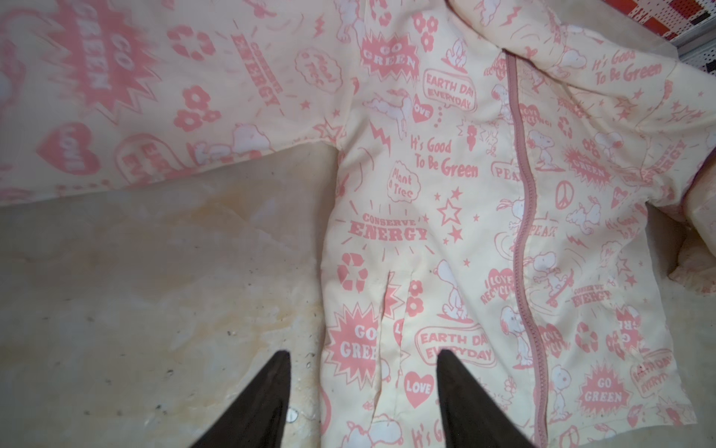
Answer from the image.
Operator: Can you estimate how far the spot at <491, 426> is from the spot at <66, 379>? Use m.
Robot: About 0.225 metres
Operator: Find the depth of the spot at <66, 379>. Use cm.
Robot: About 14.6 centimetres
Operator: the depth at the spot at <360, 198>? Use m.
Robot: About 0.204 metres
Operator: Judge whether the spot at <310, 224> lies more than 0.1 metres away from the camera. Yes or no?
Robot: Yes
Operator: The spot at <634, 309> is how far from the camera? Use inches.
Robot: About 12.7 inches
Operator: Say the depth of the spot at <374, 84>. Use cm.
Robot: About 23.2 centimetres
